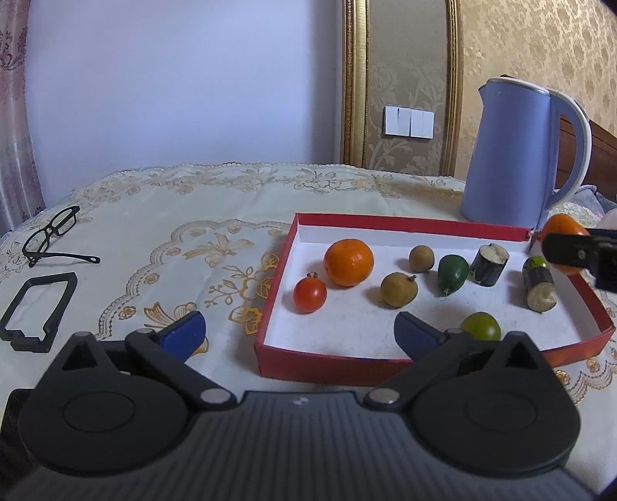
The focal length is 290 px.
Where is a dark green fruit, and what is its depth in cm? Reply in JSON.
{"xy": [453, 270], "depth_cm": 23.1}
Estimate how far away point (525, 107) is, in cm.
26.1
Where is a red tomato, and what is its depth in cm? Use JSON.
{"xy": [309, 291], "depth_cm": 21.8}
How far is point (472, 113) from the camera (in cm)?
82.2
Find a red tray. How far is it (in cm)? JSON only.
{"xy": [343, 343], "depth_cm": 19.7}
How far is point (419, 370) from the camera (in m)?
0.07
